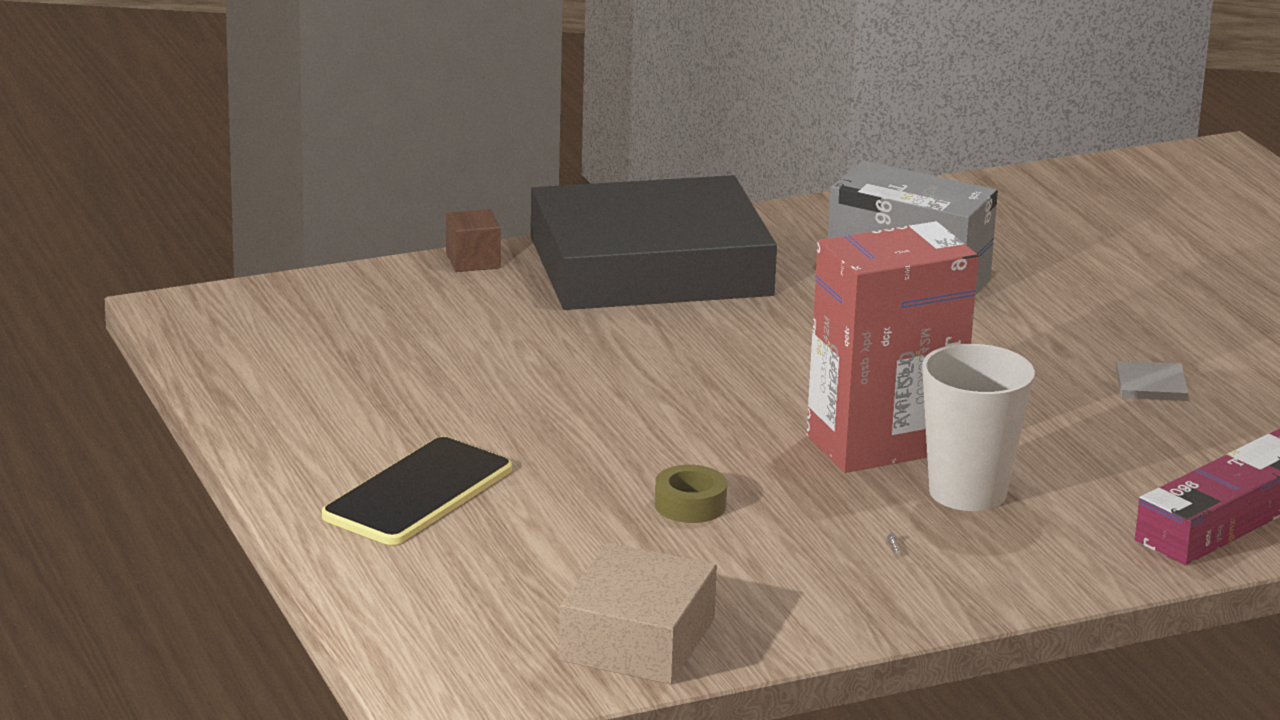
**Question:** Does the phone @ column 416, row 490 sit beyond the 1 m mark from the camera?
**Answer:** Yep

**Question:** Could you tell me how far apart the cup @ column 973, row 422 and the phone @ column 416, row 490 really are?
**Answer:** Straight line: 0.39 m.

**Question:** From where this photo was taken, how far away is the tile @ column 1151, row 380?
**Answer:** Roughly 2.47 m.

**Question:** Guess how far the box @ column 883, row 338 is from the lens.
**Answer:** Its depth is about 2.30 m.

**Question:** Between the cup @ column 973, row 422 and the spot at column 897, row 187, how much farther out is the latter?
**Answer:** 0.35 m.

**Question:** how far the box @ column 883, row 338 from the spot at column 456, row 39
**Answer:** Close to 1.78 m.

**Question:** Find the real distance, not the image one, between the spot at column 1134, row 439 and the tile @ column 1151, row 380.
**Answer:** They're about 0.09 m apart.

